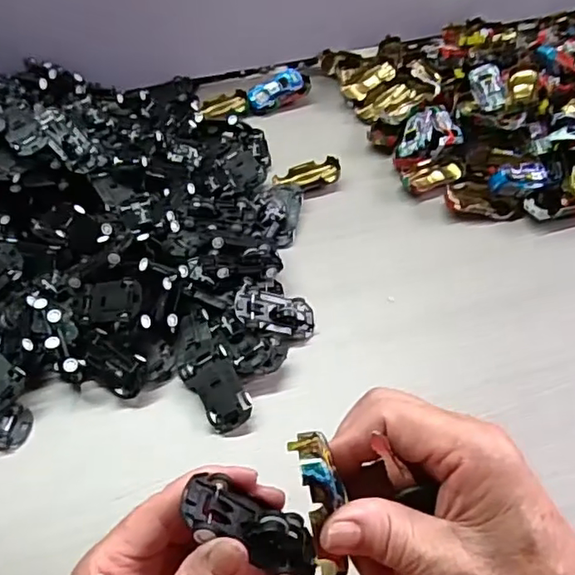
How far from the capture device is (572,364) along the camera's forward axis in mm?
423

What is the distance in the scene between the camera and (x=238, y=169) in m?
0.536

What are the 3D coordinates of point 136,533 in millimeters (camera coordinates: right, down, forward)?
(-63, 103, 242)

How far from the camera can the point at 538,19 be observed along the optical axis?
692mm

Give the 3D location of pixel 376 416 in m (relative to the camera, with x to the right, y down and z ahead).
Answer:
(0.036, 0.052, 0.232)

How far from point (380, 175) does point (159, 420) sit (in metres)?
0.300

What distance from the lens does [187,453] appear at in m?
0.386

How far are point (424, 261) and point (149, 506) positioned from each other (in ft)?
1.027

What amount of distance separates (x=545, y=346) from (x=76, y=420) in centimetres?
34.4

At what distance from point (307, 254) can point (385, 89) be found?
23.7 centimetres

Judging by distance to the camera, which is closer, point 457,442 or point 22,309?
point 457,442

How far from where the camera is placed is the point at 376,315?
45.1 cm

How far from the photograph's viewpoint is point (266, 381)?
413mm

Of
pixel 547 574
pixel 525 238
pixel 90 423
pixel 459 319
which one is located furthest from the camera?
pixel 525 238

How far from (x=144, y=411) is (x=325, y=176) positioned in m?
0.267

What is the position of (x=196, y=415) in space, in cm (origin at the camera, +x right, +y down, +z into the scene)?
(-6.3, 8.9, 40.1)

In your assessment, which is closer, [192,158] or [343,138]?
[192,158]

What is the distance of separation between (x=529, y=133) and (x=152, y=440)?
16.68 inches

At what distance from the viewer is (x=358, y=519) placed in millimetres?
215

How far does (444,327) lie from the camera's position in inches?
17.41

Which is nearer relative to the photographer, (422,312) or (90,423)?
(90,423)

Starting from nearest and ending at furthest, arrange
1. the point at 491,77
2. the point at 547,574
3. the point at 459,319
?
the point at 547,574
the point at 459,319
the point at 491,77

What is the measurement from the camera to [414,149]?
540 mm
